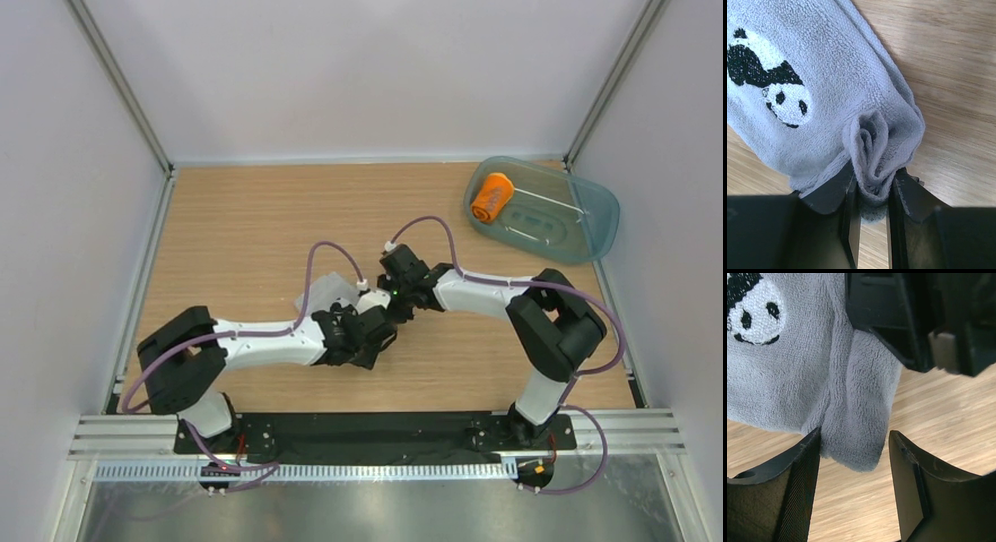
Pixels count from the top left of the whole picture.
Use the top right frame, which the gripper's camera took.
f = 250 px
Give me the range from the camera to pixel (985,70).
Approximately 0.105 metres
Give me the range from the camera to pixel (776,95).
Approximately 0.159 metres
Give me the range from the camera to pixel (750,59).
Approximately 0.153 metres
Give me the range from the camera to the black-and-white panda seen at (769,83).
Approximately 0.156 metres
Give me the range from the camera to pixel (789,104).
Approximately 0.158 metres
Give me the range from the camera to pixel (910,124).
Approximately 0.127 metres
